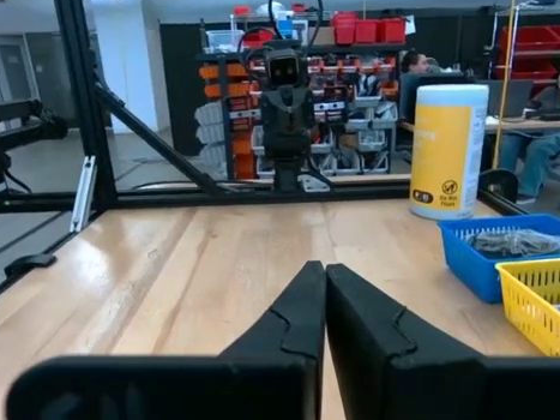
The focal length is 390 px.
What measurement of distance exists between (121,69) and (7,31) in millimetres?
1225

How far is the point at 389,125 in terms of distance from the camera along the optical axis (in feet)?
6.95

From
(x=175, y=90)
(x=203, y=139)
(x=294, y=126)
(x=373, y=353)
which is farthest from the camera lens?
(x=175, y=90)

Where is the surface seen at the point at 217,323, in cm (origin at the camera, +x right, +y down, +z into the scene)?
(-6.4, 11.6, 40.5)

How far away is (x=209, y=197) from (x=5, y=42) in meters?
4.64

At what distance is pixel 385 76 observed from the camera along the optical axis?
6.678 ft

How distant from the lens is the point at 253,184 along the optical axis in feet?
2.62

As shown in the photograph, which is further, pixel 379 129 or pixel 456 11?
pixel 456 11

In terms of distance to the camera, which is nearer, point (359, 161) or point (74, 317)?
point (74, 317)

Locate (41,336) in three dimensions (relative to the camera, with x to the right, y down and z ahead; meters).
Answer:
(-0.238, 0.126, 0.393)

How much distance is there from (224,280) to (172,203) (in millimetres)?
309

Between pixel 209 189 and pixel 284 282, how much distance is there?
0.33 meters

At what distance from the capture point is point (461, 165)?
0.60 metres

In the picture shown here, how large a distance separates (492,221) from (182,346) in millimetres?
394

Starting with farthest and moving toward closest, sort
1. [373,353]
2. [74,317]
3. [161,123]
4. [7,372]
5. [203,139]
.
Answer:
[161,123] → [203,139] → [74,317] → [7,372] → [373,353]

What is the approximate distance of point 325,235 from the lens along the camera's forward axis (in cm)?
60.3

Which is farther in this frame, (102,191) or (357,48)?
(357,48)

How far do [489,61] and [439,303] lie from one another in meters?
3.84

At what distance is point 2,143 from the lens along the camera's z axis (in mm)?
726

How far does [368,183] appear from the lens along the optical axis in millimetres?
780

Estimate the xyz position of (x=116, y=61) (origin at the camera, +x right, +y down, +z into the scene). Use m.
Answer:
(-1.683, -1.529, 4.081)

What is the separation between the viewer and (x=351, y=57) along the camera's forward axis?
202.5 cm

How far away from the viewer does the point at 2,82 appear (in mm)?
4200
